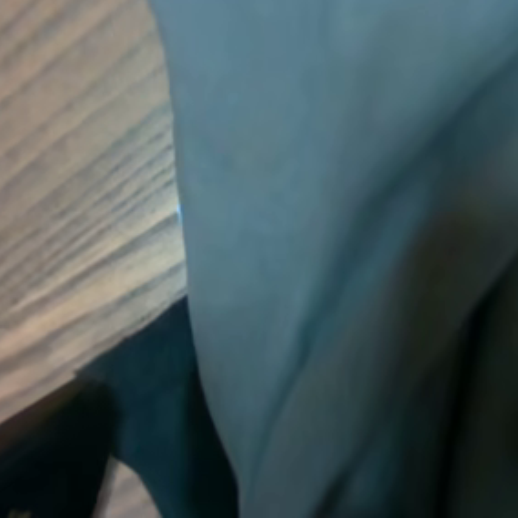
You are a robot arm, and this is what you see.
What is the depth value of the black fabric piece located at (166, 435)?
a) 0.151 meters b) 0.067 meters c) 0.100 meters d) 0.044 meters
a
